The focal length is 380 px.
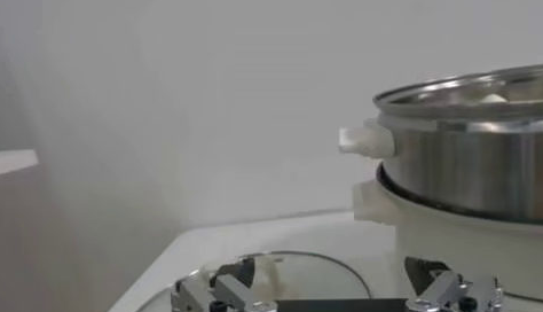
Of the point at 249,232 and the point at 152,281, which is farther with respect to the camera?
the point at 249,232

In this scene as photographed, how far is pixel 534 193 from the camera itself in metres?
0.20

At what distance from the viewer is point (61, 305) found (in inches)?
33.58

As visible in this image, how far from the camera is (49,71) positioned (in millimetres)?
722

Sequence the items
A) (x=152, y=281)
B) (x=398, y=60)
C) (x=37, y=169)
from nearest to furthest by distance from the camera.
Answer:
(x=152, y=281), (x=398, y=60), (x=37, y=169)

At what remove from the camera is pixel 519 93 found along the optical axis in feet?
1.35

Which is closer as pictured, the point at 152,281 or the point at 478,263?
the point at 478,263

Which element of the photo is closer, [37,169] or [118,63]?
[118,63]

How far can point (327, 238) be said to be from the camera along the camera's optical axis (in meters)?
0.58

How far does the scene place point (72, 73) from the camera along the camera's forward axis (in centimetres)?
71.5

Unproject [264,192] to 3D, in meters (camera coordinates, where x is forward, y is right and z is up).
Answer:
(0.701, -0.012, -0.067)

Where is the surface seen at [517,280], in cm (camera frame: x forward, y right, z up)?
(22.2, 15.8, -8.0)

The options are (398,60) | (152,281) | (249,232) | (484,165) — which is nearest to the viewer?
(484,165)

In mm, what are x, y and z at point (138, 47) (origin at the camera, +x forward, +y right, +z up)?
(681, -226, 184)

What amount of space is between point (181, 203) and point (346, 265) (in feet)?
1.23

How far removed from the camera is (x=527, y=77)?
40.7 cm

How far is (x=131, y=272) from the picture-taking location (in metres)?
0.80

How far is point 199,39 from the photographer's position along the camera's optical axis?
657mm

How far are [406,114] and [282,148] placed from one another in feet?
1.37

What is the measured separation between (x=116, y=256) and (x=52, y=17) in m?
0.46

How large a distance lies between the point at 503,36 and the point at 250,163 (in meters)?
0.47

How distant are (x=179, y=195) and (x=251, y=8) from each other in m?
0.36

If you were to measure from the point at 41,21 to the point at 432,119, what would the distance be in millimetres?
711
